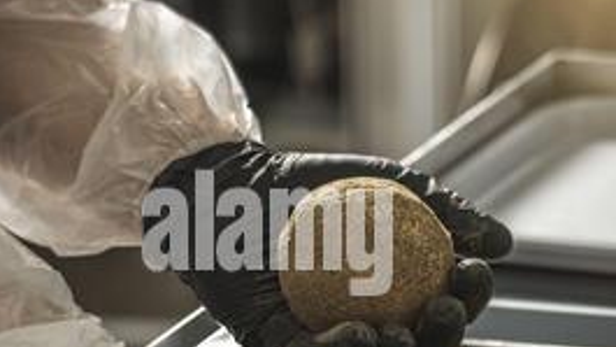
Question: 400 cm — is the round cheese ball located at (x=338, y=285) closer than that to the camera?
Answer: yes

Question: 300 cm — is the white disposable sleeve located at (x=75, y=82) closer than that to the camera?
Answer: yes

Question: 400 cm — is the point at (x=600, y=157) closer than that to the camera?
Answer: yes

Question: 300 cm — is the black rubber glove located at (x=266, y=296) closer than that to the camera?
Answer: yes

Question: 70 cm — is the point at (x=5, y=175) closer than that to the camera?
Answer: no

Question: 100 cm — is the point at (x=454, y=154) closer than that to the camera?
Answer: no

